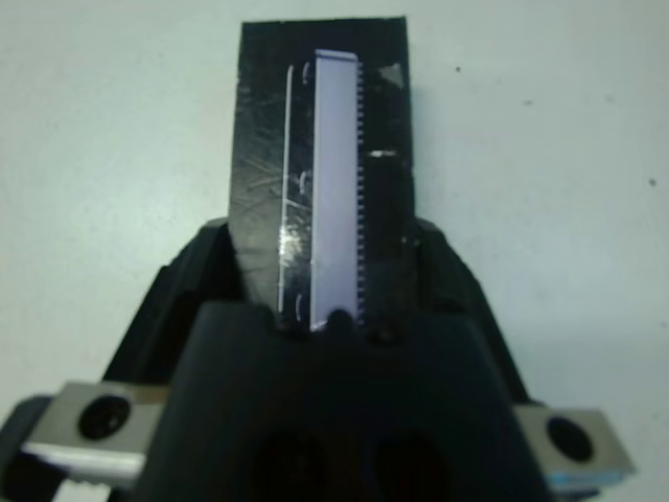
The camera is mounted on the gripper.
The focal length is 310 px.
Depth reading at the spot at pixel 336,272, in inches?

3.6

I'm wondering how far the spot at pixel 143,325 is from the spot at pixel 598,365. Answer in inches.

6.7

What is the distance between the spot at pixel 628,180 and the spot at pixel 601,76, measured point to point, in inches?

2.1

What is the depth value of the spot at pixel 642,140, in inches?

5.5

